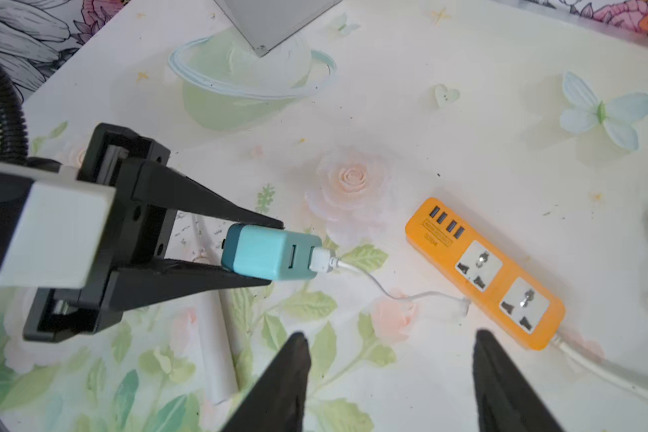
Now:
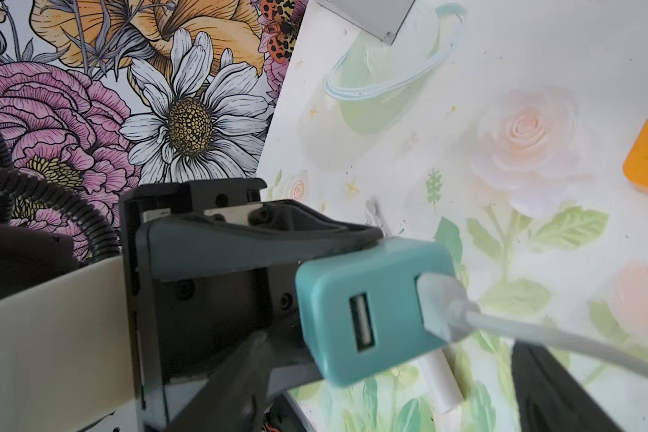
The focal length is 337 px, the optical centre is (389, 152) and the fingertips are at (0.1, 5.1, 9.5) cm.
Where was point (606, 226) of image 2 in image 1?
[384, 262]
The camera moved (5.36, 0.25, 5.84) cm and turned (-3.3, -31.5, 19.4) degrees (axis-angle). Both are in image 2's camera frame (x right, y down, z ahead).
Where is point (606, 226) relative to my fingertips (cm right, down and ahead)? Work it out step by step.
Match in image 1: (384, 262)
Lens distortion: small, but non-square pixels can throw off triangulation
Estimated depth ~ 25.6 cm
Right of the camera ~ 16.5 cm
Down from the camera ~ 5.2 cm
Offset = (right, down, depth) - fingertips = (16.5, 5.2, 25.6) - (0.1, 5.1, 9.5) = (16.4, 0.1, 16.1) cm
Between the fingers? no
